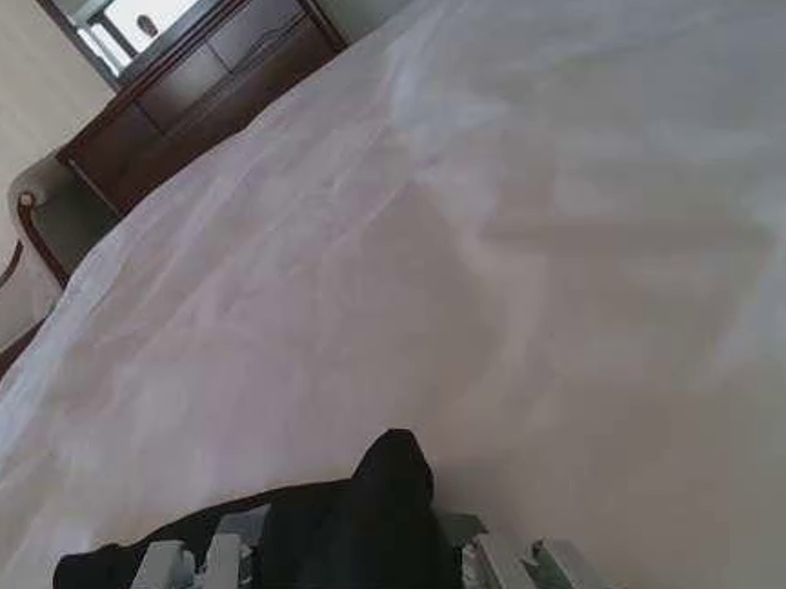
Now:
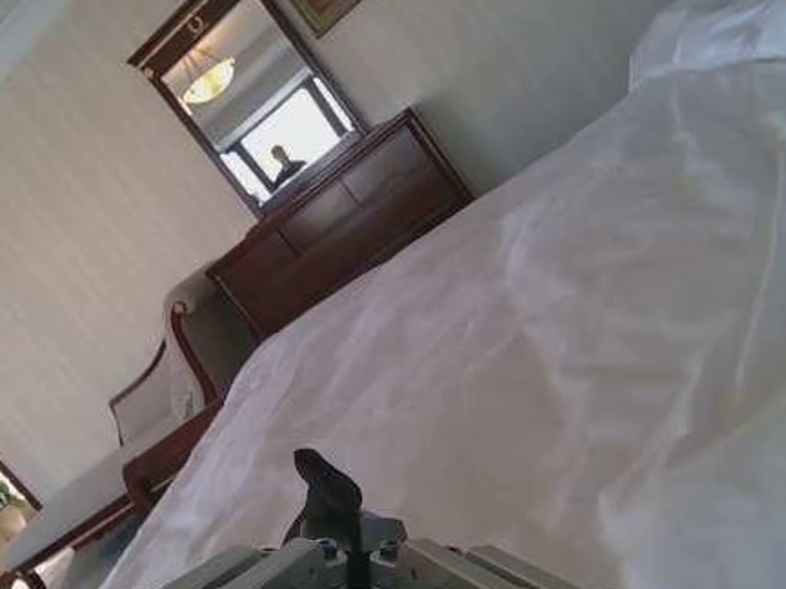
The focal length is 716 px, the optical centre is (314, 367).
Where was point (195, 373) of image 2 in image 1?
[55, 274]
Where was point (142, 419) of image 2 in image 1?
[4, 328]
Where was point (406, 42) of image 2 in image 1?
out of view
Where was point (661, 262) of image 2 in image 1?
[644, 46]
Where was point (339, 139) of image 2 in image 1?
out of view
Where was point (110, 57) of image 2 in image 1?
out of view
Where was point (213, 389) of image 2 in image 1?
hidden
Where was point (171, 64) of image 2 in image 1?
out of view
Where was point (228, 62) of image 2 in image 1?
out of view
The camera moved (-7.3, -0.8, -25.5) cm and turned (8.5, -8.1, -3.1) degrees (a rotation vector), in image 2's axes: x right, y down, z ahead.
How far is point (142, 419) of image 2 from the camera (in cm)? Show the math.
Same point in image 1: (4, 328)
Lens distortion: small
With the camera's turn undone = (4, 328) rotated by (-8.5, 8.1, 3.1) degrees = (117, 421)
Shift in x = 117 - 142 = -25 px
Pixels from centre = 117 - 314 = -197 px
Depth = (focal length * move right - pixels from centre * move ahead) / shift = (716 * (-7.3) - (-197) * (-25.5)) / (-25) = (-5226.8 - 5023.5) / (-25) = -10250.3 / (-25) = 410.0 cm
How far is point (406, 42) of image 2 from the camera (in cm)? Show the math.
Same point in image 1: out of view, so can't triangulate
Estimated depth: about 323.1 cm
